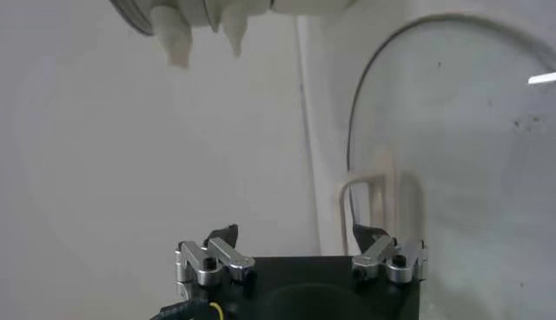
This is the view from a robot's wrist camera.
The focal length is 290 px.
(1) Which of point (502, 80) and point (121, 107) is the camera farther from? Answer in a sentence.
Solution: Seen from the camera, of point (502, 80) and point (121, 107) the further one is point (121, 107).
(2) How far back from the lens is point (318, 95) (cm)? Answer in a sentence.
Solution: Point (318, 95) appears at a camera distance of 47.6 centimeters.
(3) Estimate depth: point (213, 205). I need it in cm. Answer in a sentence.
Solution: The camera sees point (213, 205) at a depth of 60.2 centimeters.
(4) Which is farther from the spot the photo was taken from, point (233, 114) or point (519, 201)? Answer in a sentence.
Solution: Between point (519, 201) and point (233, 114), the one that lies farther from the camera is point (233, 114).
